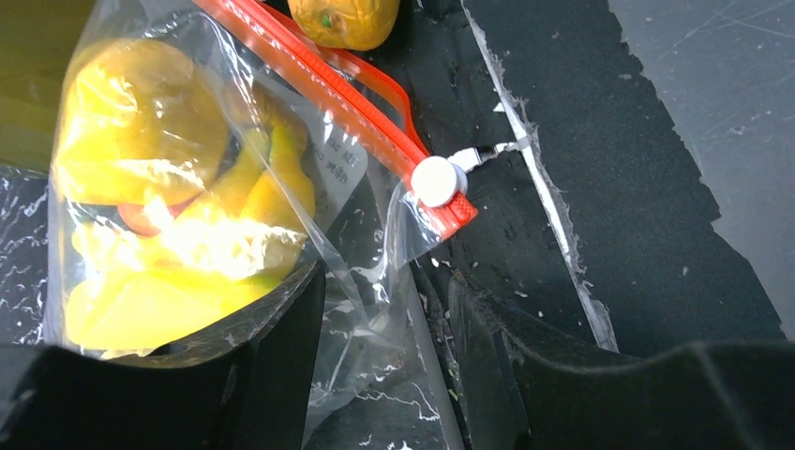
Operator: distance gripper fingertips→the zip-top bag at <140, 140>, in millimeters? A rough figure will do. Reply in plain English.
Robot: Roughly 124 mm.
